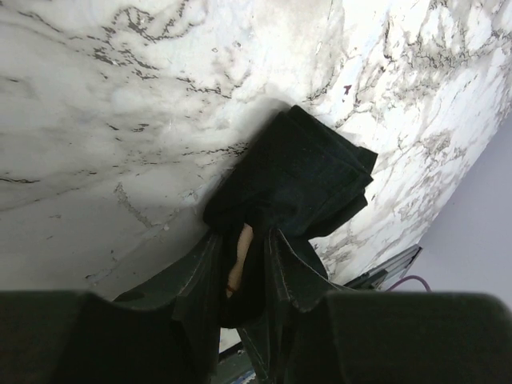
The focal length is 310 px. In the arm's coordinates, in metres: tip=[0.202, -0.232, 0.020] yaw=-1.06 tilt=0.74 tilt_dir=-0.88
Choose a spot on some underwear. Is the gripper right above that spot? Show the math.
Underwear: at (304, 180)
Where the gripper would land: (230, 223)
Error right in the image ~ 0.035 m
Error up in the image ~ 0.016 m
Image right, in the arm's axes = (cos(yaw), sin(yaw)) = (cos(-1.06), sin(-1.06)) = (0.489, -0.872)
Image up, in the arm's axes = (-sin(yaw), cos(yaw)) = (0.872, 0.489)
Move = error right * image right + error up * image up = 0.035 * (0.489, -0.872) + 0.016 * (0.872, 0.489) = (0.031, -0.023) m
New position = tip + move = (0.202, -0.232) + (0.031, -0.023) = (0.233, -0.255) m
Distance to move = sqrt(0.031**2 + (-0.023)**2) = 0.039 m
Lined up (within 0.02 m)? 0.039 >= 0.02, so no
